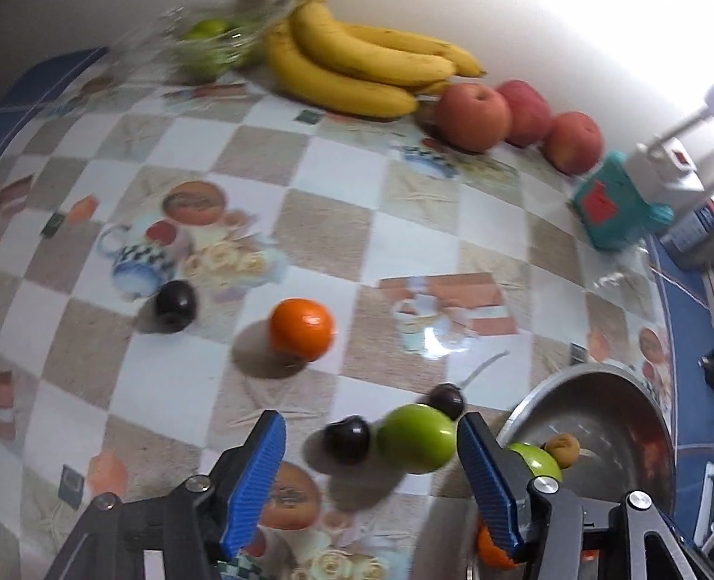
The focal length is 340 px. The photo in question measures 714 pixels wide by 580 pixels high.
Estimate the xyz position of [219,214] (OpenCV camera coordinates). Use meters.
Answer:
(-0.098, -0.056, 0.228)

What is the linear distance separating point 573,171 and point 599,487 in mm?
339

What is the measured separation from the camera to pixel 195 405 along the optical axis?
0.566 feet

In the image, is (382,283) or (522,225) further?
(522,225)

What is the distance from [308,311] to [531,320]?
0.17 meters

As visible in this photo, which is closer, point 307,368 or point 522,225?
point 307,368

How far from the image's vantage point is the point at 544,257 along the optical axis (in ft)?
0.88

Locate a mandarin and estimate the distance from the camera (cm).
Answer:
(302, 328), 17.1 cm

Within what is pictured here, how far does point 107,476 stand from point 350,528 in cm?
14.9

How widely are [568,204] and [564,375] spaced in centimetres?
22.0

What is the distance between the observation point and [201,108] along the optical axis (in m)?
0.27

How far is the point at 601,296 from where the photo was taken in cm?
26.9

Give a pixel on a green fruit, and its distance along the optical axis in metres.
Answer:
(416, 446), 0.141 metres

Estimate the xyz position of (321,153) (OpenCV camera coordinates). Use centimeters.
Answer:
(-3.0, -11.3, 26.6)

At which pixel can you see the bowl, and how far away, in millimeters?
[573,391], 200 millimeters

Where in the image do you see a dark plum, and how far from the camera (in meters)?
(346, 439), 0.163 meters

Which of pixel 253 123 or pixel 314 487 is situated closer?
pixel 314 487

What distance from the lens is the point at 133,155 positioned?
23.8 centimetres

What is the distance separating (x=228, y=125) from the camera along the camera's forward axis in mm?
266

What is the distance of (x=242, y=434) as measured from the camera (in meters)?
0.17

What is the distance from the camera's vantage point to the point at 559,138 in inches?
12.42
